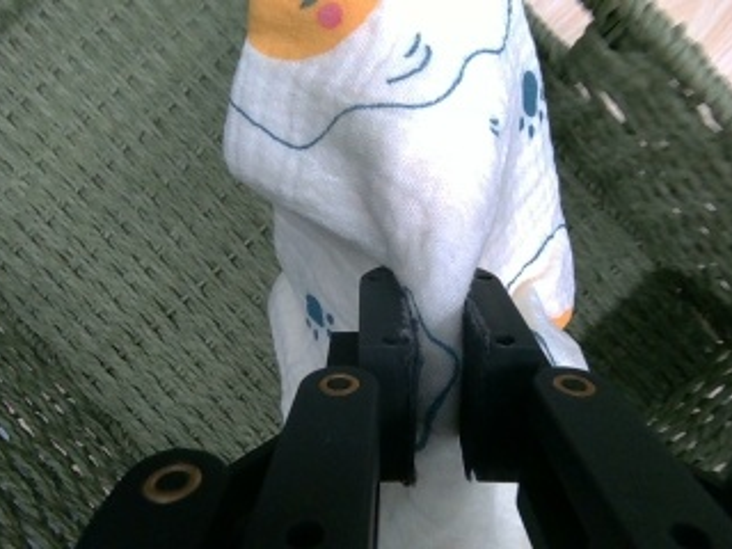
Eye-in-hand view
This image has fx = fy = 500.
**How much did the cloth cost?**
The photo can't show what the cloth cost, so I can't tell.

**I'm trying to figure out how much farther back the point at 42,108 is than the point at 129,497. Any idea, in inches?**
7.7 in

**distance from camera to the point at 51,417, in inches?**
8.9 in

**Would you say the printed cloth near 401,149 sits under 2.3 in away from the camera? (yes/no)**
No

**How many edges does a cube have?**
Twelve edges

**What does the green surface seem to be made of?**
It seems to be made of woven cord or a similar woven fiber.

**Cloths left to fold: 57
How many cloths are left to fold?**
There are 57 cloths left to fold.

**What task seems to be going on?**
Picking up or placing a cloth

